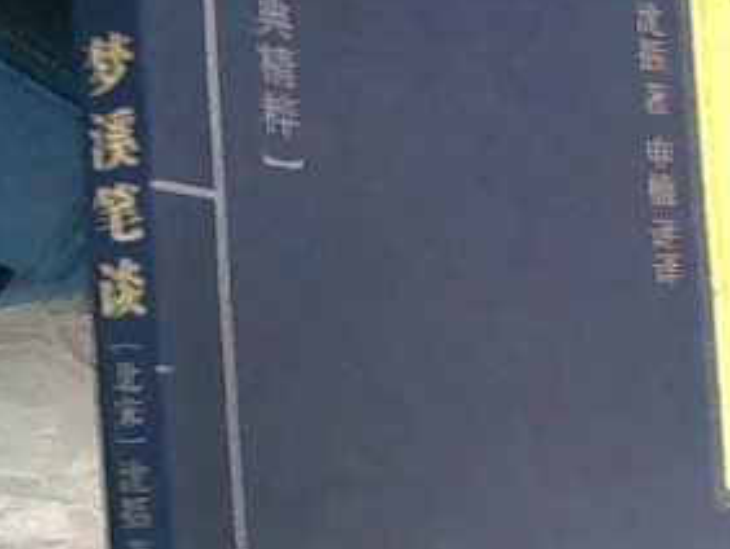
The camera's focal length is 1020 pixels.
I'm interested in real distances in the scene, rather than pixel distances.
Question: I'm wondering how far the point at column 374, row 472 is from the point at column 213, row 68. Round it.
Answer: approx 2 inches

Question: Does the book cover located at column 472, row 392 lie beyond 3 inches of the camera?
Answer: Yes

Question: Is the point at column 166, row 1 at a shallower depth than the point at column 640, row 275?
Answer: Yes

Question: Which has the larger depth value, the point at column 495, row 425 or the point at column 42, row 239?
Answer: I think the point at column 42, row 239.

Question: How far does the camera sit from the point at column 374, row 472? Round it.
Answer: About 4 inches.

Question: Does the camera see the point at column 630, row 361 from a shorter distance than the point at column 213, row 68?
Answer: No

Question: How far is the point at column 640, row 275 located from the point at column 42, row 239? Round it.
Answer: approx 8 inches

Question: What is the Euclidean distance between the point at column 166, row 1 and the book cover located at column 472, row 392? Round it.
Answer: My estimate is 2 inches.

